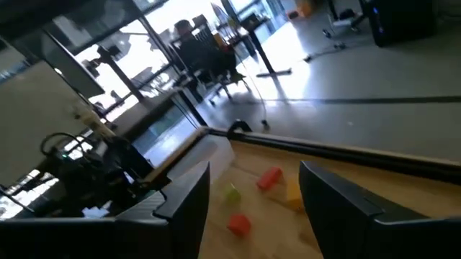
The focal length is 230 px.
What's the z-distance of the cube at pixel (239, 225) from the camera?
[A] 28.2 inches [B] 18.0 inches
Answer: B
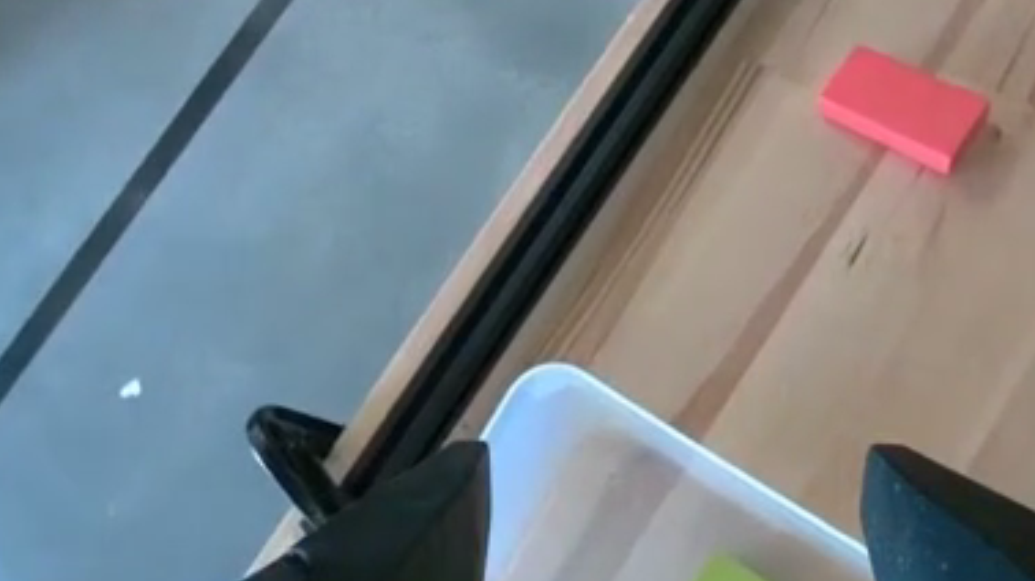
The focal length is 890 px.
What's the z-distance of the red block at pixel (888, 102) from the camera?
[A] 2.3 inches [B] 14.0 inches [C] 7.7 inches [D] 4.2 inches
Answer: B
